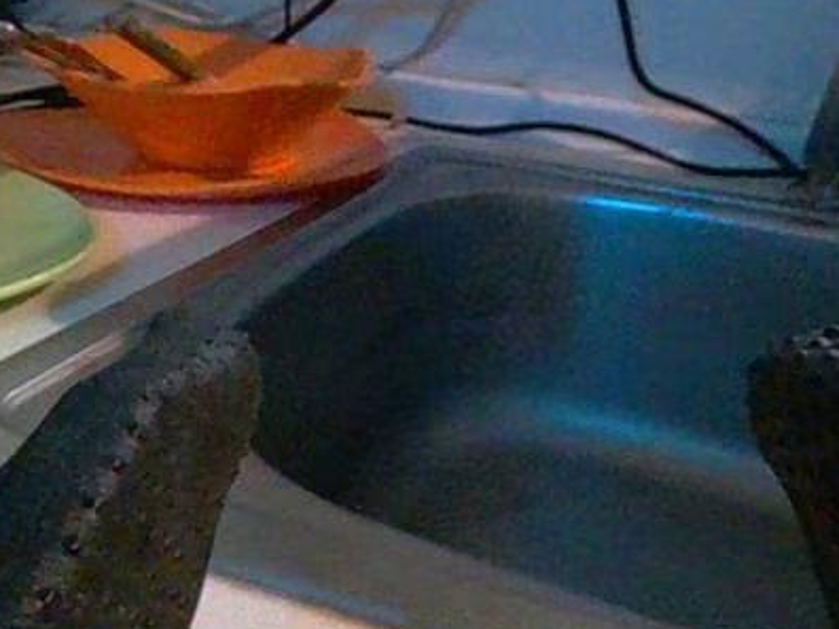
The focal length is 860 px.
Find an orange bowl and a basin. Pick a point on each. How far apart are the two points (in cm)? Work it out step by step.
Orange bowl: at (231, 121), depth ≈ 43.2 cm
Basin: at (509, 471), depth ≈ 51.2 cm
Offset across the image ≈ 24.4 cm
Depth offset = 51.2 - 43.2 = 8.0 cm
Straight-line distance = √(offset across the image² + depth offset²) = √(24.4² + 8.0²) = 25.7 cm
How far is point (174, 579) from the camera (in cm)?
7.7
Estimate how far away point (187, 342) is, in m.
0.087
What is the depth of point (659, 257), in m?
0.502
